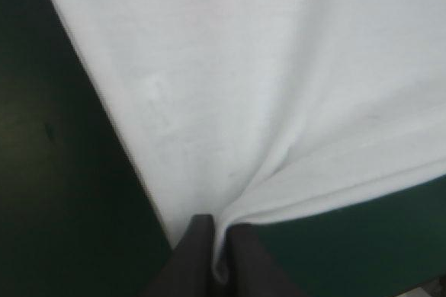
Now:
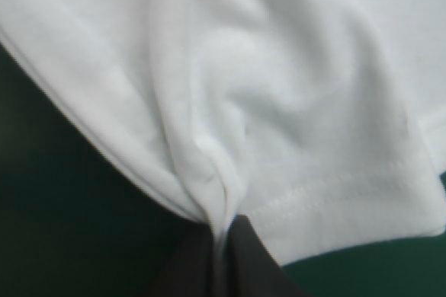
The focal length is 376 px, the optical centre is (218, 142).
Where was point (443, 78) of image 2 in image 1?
[383, 111]
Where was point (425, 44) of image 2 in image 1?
[371, 89]
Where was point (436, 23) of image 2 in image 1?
[378, 77]
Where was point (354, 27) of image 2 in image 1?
[324, 76]
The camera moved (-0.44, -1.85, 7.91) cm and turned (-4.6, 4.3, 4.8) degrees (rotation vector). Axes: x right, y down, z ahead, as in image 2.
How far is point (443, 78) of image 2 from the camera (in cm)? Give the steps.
In image 1: (383, 111)
Lens distortion: small
With the camera's turn undone = (383, 111) rotated by (4.6, -4.3, -4.8) degrees = (348, 69)
Parallax in x = 348 - 443 = -95 px
Pixels from centre = 348 - 218 = 130 px
Depth = (focal length × move right - pixels from centre × move ahead) / parallax = (376 × (-0.44) - 130 × 7.91) / (-95) = (-165.44 - 1028.3) / (-95) = -1193.74 / (-95) = 12.6 cm
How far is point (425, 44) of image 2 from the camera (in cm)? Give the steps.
In image 1: (371, 89)
Lens distortion: small
With the camera's turn undone = (371, 89) rotated by (4.6, -4.3, -4.8) degrees = (335, 48)
Parallax in x = 335 - 425 = -90 px
Pixels from centre = 335 - 218 = 117 px
Depth = (focal length × move right - pixels from centre × move ahead) / parallax = (376 × (-0.44) - 117 × 7.91) / (-90) = (-165.44 - 925.47) / (-90) = -1090.91 / (-90) = 12.1 cm
